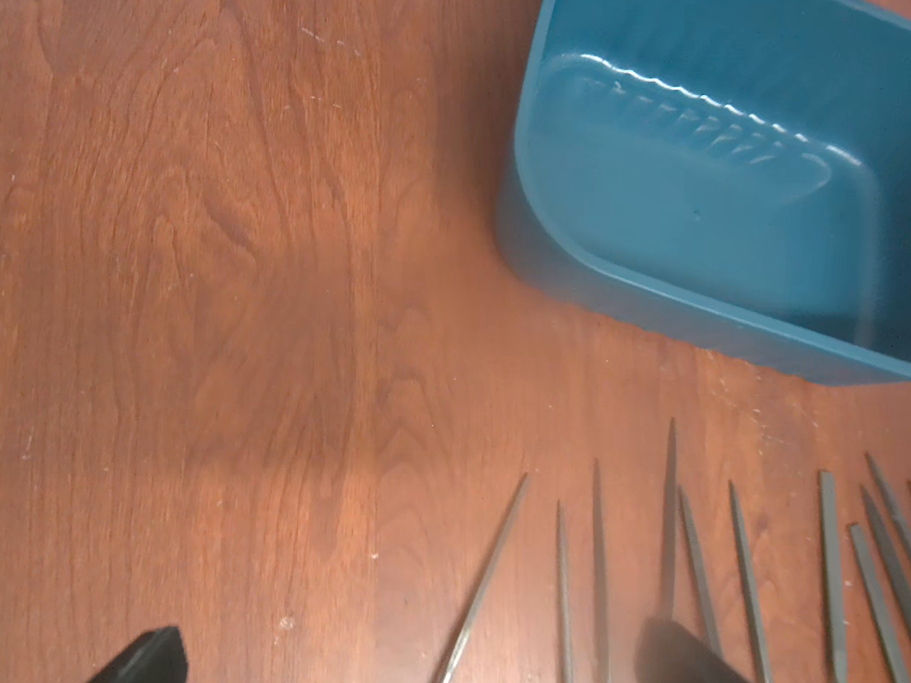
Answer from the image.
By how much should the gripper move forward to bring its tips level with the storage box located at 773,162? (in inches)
9.5 in
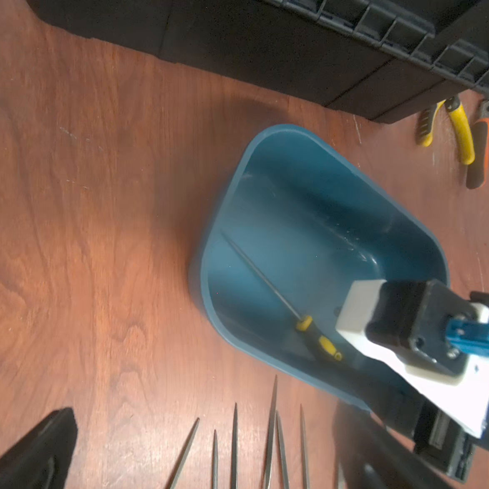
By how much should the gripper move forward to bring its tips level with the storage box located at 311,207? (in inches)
8.3 in
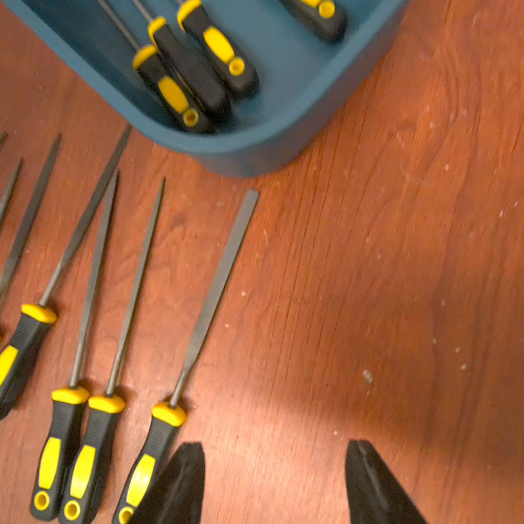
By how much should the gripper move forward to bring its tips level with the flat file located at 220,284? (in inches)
4.1 in
